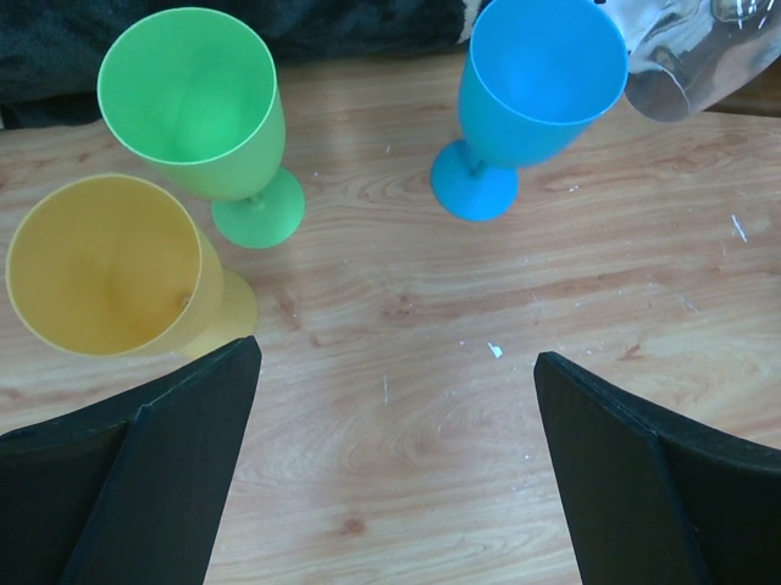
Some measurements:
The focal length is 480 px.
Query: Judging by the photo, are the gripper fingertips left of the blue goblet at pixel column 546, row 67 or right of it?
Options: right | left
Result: left
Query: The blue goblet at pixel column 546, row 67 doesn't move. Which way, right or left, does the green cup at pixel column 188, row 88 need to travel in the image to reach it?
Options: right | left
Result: right
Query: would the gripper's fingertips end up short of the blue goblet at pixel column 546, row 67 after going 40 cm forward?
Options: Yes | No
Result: No
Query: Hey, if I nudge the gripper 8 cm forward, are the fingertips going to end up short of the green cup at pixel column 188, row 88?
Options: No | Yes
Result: Yes
